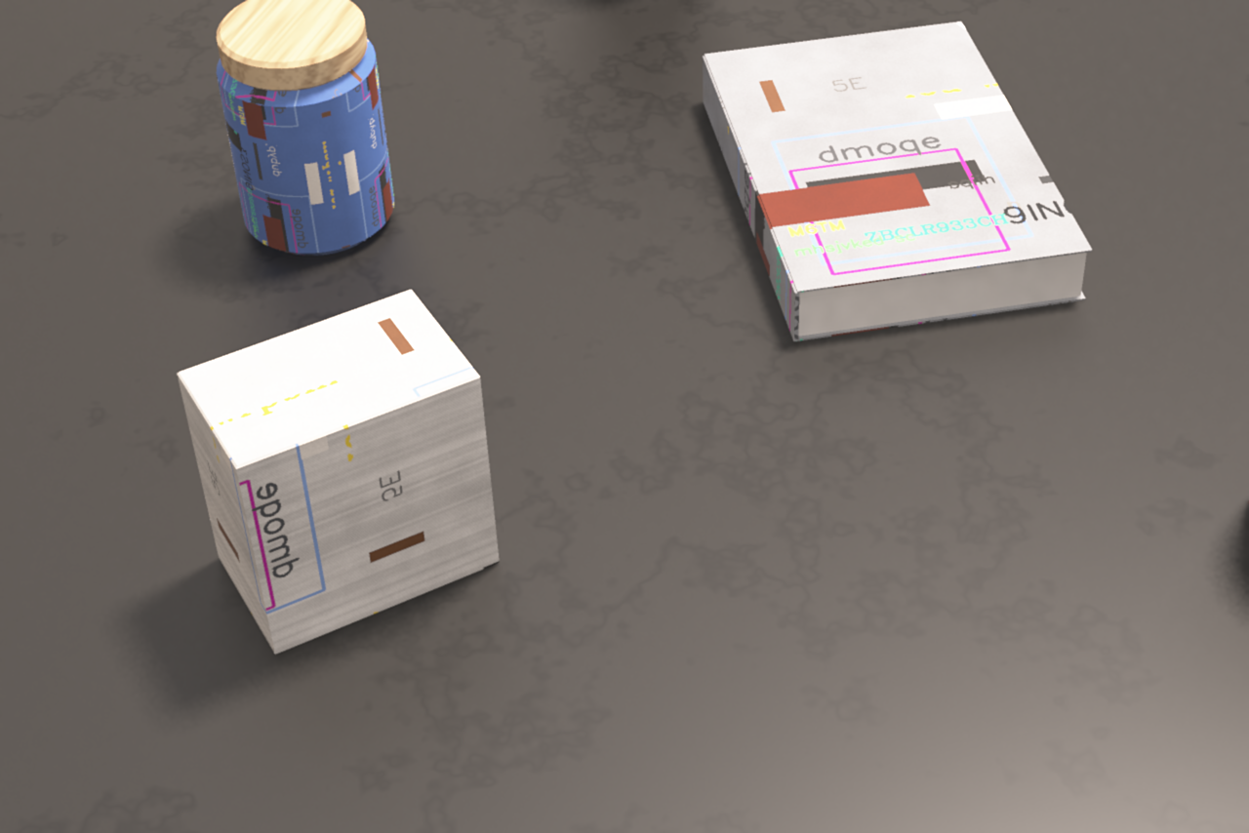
**Question:** The box at (343, 467): more than 40 cm from the lens or not?
a: Yes b: No
**Answer:** a

**Question:** Is the book at (889, 181) at a shallower depth than point (525, 634)?
a: Yes b: No
**Answer:** b

**Question:** Estimate the camera's range to the jar at (304, 124).
a: 95 cm b: 203 cm
**Answer:** a

